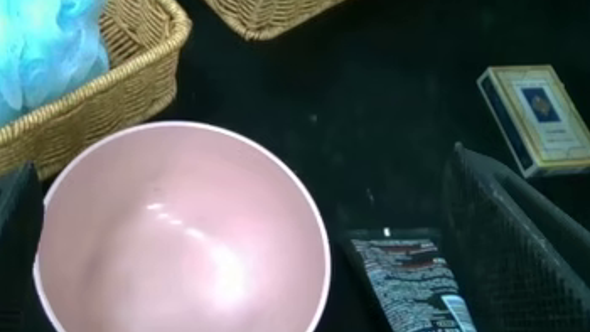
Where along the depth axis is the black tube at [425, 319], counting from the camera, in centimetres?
32.6cm or so.
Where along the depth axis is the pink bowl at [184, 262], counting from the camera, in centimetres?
32.2cm or so.
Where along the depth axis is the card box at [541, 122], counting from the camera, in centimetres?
46.8cm or so.
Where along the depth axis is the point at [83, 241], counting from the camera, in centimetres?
28.8cm or so.
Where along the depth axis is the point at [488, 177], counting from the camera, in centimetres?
11.2cm or so.
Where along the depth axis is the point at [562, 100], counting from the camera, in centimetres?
48.8cm or so.
